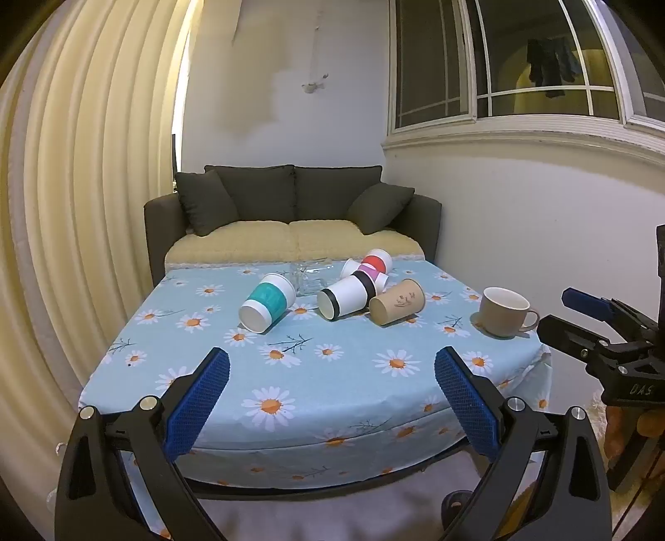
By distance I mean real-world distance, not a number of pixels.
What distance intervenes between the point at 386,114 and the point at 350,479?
1.92 meters

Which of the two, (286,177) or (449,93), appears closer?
(449,93)

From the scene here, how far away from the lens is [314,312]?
47.8 centimetres

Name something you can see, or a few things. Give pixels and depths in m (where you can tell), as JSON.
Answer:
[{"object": "brown paper cup", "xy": [397, 307], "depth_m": 0.427}, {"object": "black band", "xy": [330, 304]}, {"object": "beige mug", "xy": [505, 311], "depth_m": 0.371}, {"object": "table", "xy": [324, 420], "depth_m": 0.263}, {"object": "teal-banded cup", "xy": [268, 308], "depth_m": 0.391}, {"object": "dark sofa", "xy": [291, 200], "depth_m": 1.451}]

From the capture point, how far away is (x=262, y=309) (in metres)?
0.38

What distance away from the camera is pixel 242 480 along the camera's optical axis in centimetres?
28.9

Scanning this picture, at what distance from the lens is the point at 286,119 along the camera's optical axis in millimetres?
1395

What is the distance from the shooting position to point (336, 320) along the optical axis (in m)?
0.45

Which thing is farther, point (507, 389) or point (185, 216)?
point (185, 216)

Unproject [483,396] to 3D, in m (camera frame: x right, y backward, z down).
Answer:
(0.051, -0.070, 0.040)

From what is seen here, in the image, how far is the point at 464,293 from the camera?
584 millimetres

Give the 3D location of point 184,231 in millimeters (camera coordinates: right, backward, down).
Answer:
(-704, -1042, -220)

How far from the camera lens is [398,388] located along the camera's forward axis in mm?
300

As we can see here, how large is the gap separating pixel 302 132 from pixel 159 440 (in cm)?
172.2

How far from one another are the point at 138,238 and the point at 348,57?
5.665 ft

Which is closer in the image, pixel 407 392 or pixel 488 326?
pixel 407 392

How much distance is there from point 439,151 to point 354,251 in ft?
2.16

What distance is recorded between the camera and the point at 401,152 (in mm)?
1417
